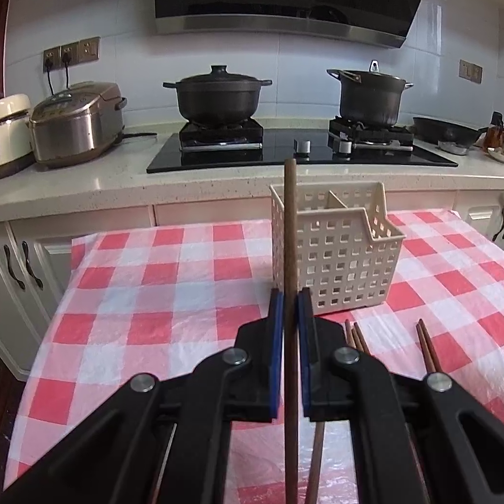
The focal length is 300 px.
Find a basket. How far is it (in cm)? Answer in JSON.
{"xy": [347, 241], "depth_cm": 31.6}
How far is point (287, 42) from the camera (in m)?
0.964
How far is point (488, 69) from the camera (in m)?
1.182
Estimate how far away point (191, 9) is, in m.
0.726
